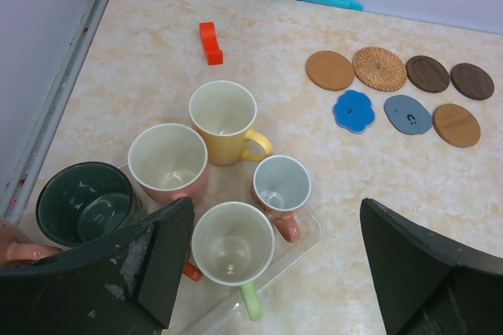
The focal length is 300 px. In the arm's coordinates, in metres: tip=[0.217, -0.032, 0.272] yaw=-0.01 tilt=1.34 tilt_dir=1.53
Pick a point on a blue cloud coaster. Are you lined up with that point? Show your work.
Blue cloud coaster: at (353, 109)
Where the gripper would land if it went straight down: (245, 271)
Gap right in the picture ≈ 0.173 m
Gap up in the picture ≈ 0.274 m
Picture right, in the arm's axes = (cos(yaw), sin(yaw)) = (cos(-0.01), sin(-0.01)) = (1.000, -0.010)
Picture up, in the arm's axes = (-sin(yaw), cos(yaw)) = (0.010, 1.000)
Move = gap right × picture right + gap up × picture up = 0.173 × (1.000, -0.010) + 0.274 × (0.010, 1.000) = (0.176, 0.272) m
Target = tip + move = (0.217, -0.032) + (0.176, 0.272) = (0.393, 0.240) m
Distance to move = √(0.176² + 0.272²) = 0.324 m
Lined up (within 0.02 m)? 0.324 ≥ 0.02, so no
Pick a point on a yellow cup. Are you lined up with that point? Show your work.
Yellow cup: at (223, 106)
Where the gripper would land if it went straight down: (245, 271)
Gap right in the picture ≈ -0.042 m
Gap up in the picture ≈ 0.209 m
Picture right, in the arm's axes = (cos(yaw), sin(yaw)) = (cos(-0.01), sin(-0.01)) = (1.000, -0.010)
Picture up, in the arm's axes = (-sin(yaw), cos(yaw)) = (0.010, 1.000)
Move = gap right × picture right + gap up × picture up = -0.042 × (1.000, -0.010) + 0.209 × (0.010, 1.000) = (-0.040, 0.209) m
Target = tip + move = (0.217, -0.032) + (-0.040, 0.209) = (0.177, 0.177) m
Distance to move = √((-0.040)² + 0.209²) = 0.213 m
Lined up (within 0.02 m)? 0.213 ≥ 0.02, so no
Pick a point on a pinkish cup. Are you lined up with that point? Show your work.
Pinkish cup: at (281, 183)
Where the gripper would land if it went straight down: (245, 271)
Gap right in the picture ≈ 0.042 m
Gap up in the picture ≈ 0.114 m
Picture right, in the arm's axes = (cos(yaw), sin(yaw)) = (cos(-0.01), sin(-0.01)) = (1.000, -0.010)
Picture up, in the arm's axes = (-sin(yaw), cos(yaw)) = (0.010, 1.000)
Move = gap right × picture right + gap up × picture up = 0.042 × (1.000, -0.010) + 0.114 × (0.010, 1.000) = (0.043, 0.114) m
Target = tip + move = (0.217, -0.032) + (0.043, 0.114) = (0.260, 0.082) m
Distance to move = √(0.043² + 0.114²) = 0.122 m
Lined up (within 0.02 m)? 0.122 ≥ 0.02, so no
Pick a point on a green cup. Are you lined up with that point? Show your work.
Green cup: at (89, 204)
Where the gripper would land if it went straight down: (245, 271)
Gap right in the picture ≈ -0.195 m
Gap up in the picture ≈ 0.076 m
Picture right, in the arm's axes = (cos(yaw), sin(yaw)) = (cos(-0.01), sin(-0.01)) = (1.000, -0.010)
Picture up, in the arm's axes = (-sin(yaw), cos(yaw)) = (0.010, 1.000)
Move = gap right × picture right + gap up × picture up = -0.195 × (1.000, -0.010) + 0.076 × (0.010, 1.000) = (-0.194, 0.078) m
Target = tip + move = (0.217, -0.032) + (-0.194, 0.078) = (0.023, 0.046) m
Distance to move = √((-0.194)² + 0.078²) = 0.209 m
Lined up (within 0.02 m)? 0.209 ≥ 0.02, so no
